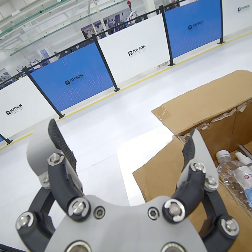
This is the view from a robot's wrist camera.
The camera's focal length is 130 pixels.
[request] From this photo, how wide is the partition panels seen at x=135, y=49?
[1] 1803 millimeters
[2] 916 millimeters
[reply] 2
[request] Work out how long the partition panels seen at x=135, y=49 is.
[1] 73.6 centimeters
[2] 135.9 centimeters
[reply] 2
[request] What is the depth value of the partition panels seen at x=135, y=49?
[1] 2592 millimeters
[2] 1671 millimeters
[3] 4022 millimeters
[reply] 1
